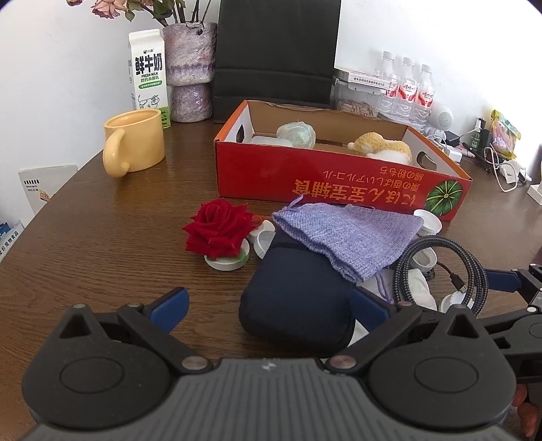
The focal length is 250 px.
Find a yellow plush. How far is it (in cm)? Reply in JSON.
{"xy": [369, 144], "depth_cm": 37.1}
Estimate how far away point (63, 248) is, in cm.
20.9
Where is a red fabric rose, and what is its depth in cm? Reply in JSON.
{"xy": [219, 228], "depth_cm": 19.5}
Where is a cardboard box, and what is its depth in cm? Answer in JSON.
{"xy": [326, 173], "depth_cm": 26.5}
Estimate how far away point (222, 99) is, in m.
0.504
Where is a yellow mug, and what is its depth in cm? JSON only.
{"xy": [134, 135], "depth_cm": 30.7}
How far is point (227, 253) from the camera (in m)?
0.196
